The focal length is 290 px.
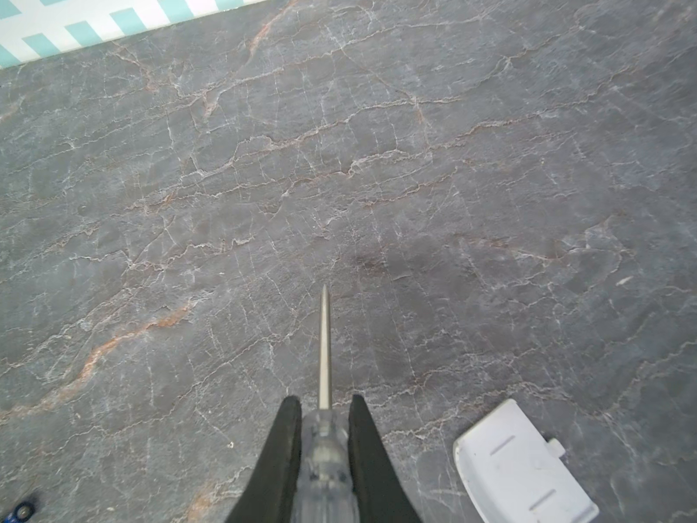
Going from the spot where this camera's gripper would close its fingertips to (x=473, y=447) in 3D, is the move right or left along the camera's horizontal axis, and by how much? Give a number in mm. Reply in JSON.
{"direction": "right", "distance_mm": 68}

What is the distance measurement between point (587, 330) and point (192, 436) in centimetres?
21.9

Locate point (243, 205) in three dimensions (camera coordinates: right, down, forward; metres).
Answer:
(-0.076, -0.038, 0.204)

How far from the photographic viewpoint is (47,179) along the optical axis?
0.24m

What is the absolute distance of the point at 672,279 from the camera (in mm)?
162

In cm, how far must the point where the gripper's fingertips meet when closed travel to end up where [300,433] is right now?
1.8

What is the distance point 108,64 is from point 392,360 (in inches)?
14.62

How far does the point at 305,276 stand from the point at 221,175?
0.336ft

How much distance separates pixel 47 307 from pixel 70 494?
0.12 meters

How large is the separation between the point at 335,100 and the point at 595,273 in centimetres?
19.3

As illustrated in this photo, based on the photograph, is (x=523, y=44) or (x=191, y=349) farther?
(x=523, y=44)

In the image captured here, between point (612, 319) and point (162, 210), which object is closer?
point (612, 319)

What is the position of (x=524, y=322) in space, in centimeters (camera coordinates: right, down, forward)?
(9.2, 3.0, 16.4)

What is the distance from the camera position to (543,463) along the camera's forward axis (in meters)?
0.14

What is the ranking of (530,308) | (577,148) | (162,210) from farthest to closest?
(162,210), (577,148), (530,308)

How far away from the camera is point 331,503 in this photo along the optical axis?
6.6 centimetres

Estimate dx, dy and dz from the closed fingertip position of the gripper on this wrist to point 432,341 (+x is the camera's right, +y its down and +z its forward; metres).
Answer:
(0.054, -0.006, 0.070)

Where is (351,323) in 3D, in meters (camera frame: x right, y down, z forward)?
(0.001, 0.033, 0.173)

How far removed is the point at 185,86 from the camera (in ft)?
0.81

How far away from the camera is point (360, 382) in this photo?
164 millimetres

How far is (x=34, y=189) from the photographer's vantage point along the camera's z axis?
23.5cm

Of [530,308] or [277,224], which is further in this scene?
[277,224]

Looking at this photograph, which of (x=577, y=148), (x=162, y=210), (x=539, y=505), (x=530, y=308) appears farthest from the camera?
(x=162, y=210)

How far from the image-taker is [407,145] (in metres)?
0.20

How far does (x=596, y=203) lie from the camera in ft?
0.58

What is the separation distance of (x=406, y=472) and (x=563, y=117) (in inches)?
8.51

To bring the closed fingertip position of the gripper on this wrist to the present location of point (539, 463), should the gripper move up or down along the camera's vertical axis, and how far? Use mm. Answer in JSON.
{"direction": "down", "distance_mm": 39}
